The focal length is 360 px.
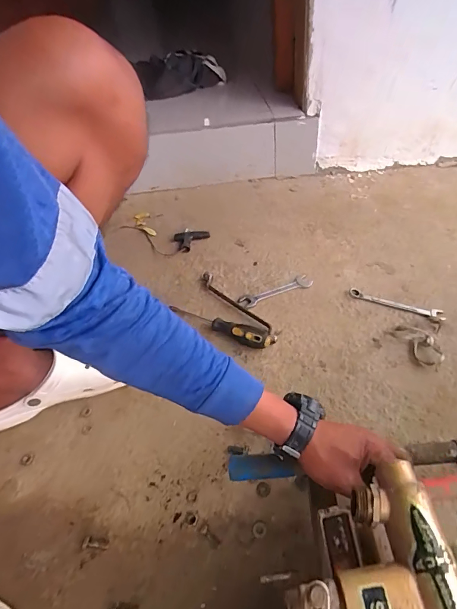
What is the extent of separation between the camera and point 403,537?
0.196 meters

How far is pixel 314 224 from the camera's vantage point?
0.851 m

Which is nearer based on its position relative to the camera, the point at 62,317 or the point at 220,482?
the point at 62,317

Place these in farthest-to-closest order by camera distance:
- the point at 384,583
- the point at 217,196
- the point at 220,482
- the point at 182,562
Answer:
1. the point at 217,196
2. the point at 220,482
3. the point at 182,562
4. the point at 384,583

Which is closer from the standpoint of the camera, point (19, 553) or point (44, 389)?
point (19, 553)

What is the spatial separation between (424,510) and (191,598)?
34.9 centimetres

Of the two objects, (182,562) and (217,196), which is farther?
(217,196)

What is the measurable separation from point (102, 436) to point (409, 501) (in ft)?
1.527

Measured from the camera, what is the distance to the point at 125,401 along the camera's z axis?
593 mm

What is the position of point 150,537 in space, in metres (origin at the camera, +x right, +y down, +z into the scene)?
(-0.092, 0.287, 0.475)

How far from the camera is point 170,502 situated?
49.6cm

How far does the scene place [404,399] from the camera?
1.806 ft

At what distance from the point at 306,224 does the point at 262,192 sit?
17.3 cm

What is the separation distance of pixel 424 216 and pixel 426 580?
33.87 inches

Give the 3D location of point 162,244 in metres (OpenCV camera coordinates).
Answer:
(-0.141, -0.136, 0.832)

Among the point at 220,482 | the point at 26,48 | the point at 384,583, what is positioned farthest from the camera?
the point at 220,482

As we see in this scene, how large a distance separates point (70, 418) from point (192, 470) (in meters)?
0.205

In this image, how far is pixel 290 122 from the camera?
2.938ft

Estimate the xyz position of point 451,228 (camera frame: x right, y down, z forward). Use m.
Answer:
(0.549, -0.188, 0.816)

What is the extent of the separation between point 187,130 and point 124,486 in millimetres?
783

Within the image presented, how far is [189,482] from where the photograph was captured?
50.8 cm

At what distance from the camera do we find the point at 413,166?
1032 millimetres

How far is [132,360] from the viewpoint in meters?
0.366
